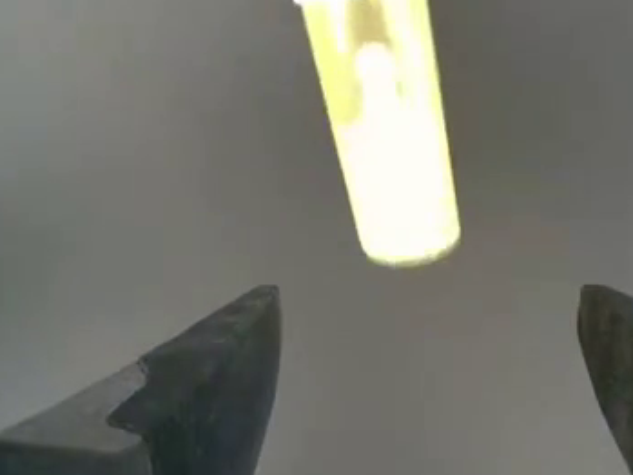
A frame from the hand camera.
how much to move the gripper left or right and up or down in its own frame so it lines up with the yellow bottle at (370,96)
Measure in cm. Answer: 1.0 to the left and 3.7 up
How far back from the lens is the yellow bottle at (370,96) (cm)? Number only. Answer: 11.4
